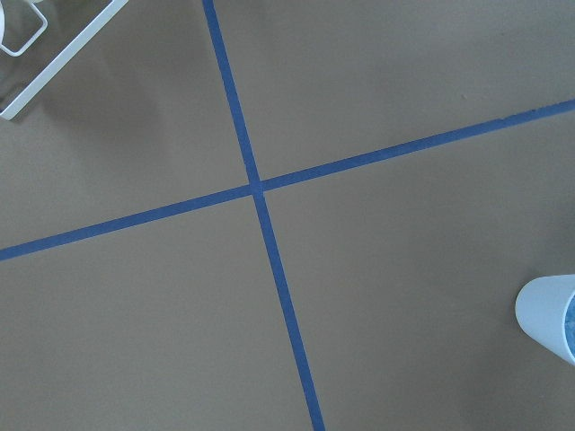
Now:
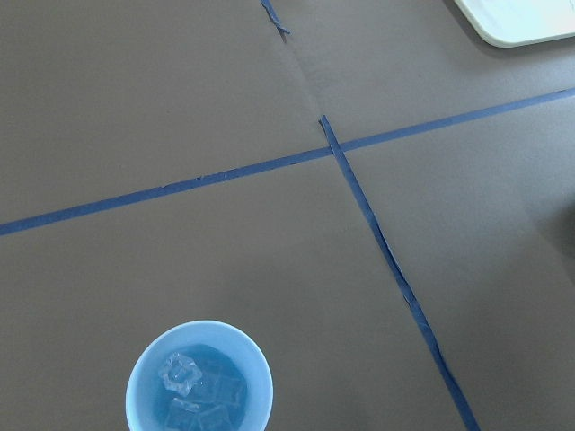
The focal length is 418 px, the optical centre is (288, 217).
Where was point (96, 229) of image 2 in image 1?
[447, 159]
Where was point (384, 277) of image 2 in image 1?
out of view
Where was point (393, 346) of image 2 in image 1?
out of view
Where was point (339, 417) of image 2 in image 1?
out of view
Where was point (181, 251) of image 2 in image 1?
[521, 183]
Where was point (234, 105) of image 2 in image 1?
[566, 25]
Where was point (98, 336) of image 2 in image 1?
[458, 252]
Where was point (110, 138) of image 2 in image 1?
[450, 65]
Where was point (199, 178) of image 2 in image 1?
[534, 109]
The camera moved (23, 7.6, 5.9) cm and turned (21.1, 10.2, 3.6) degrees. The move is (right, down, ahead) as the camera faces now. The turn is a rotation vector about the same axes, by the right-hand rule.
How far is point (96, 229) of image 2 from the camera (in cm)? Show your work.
Match in image 1: (447, 159)
Lens distortion: small
With the camera's turn undone = (447, 159) rotated by (-21.1, -10.2, -3.6) degrees = (368, 307)
Shift in x = 368 − 96 = 272 px
Pixels from centre = 368 − 288 = 80 px
Depth = (focal length × move right − pixels from centre × move ahead) / shift = (418 × 23 − 80 × 5.9) / 272 = (9614 − 472) / 272 = 9142 / 272 = 33.6 cm
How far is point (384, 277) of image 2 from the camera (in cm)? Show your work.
Match in image 1: out of view, so can't triangulate
Depth ≈ 35.7 cm
